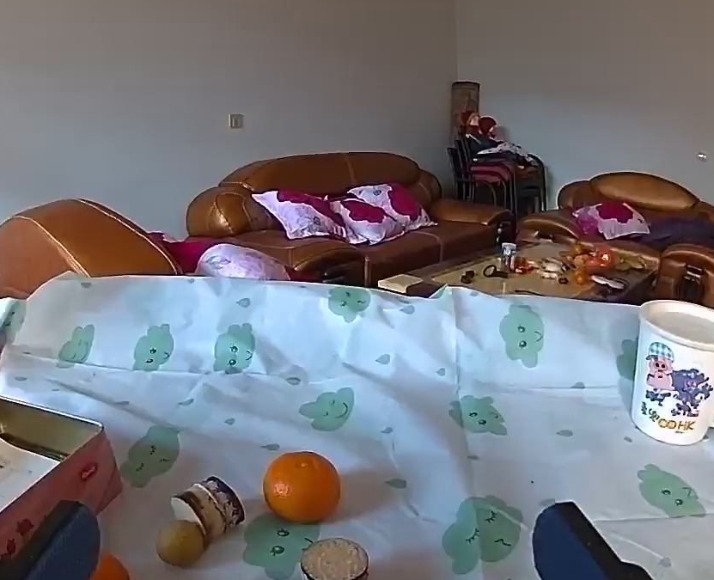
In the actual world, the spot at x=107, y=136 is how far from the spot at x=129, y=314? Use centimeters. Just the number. 231.1
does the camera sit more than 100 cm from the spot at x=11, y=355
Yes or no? no
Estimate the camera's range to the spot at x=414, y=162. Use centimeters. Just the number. 406.0
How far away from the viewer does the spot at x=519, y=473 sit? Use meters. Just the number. 0.339
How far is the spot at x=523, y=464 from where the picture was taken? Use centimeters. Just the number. 34.9
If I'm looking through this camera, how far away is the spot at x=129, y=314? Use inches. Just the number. 21.5
